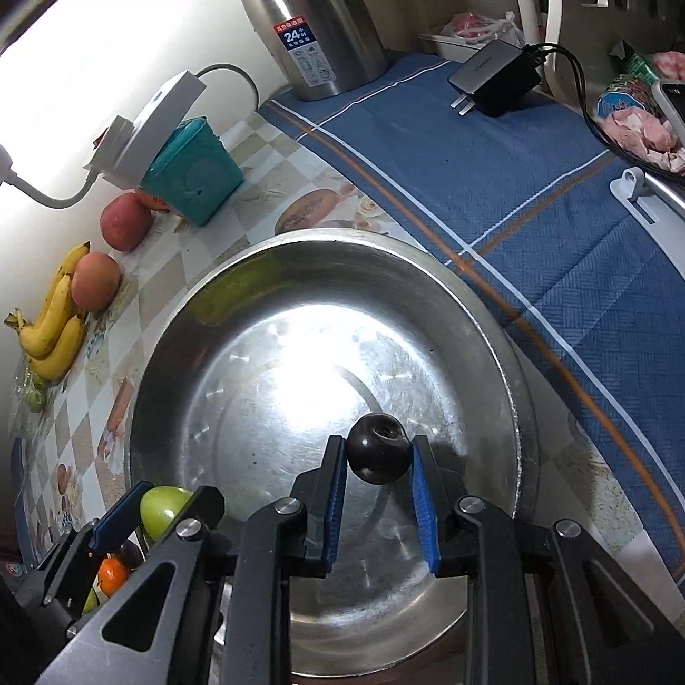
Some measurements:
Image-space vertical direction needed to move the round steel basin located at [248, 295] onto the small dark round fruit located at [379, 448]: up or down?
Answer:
down
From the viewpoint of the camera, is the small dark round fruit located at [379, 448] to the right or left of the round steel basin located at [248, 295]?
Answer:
right
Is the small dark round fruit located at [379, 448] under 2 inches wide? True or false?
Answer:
true
